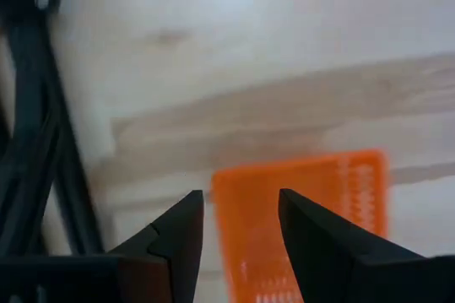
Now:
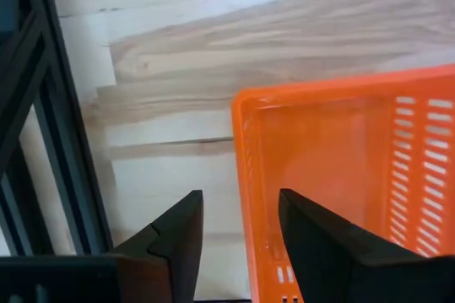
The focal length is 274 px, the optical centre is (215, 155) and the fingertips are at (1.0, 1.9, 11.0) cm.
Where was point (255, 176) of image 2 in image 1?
[231, 228]
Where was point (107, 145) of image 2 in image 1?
[109, 204]
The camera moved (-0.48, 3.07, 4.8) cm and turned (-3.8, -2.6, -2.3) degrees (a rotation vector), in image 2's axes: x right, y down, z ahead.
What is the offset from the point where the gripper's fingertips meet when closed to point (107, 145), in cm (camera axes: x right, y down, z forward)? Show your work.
In image 1: (109, 204)
Lens distortion: small
With the camera's turn undone = (109, 204) rotated by (3.8, 2.6, 2.3) degrees = (122, 181)
Shift in y = 181 − 145 = 36 px
Pixels from centre = 181 − 155 = 26 px
Depth = (focal length × move down − pixels from centre × move ahead) / shift = (274 × 3.07 − 26 × 4.8) / 36 = (841.18 − 124.8) / 36 = 716.38 / 36 = 19.9 cm
Right of the camera = (x − centre x) × depth / focal length = (107 − 215) × 19.9 / 274 = -7.8 cm
Down from the camera = (y − centre y) × depth / focal length = (145 − 155) × 19.9 / 274 = -0.7 cm
From the fingertips = (right, down, depth) − fingertips = (-7.8, -0.7, 19.9) − (1.0, 1.9, 11.0) = (-8.8, -2.6, 8.9) cm
Would closing now pinch that exact spot? no
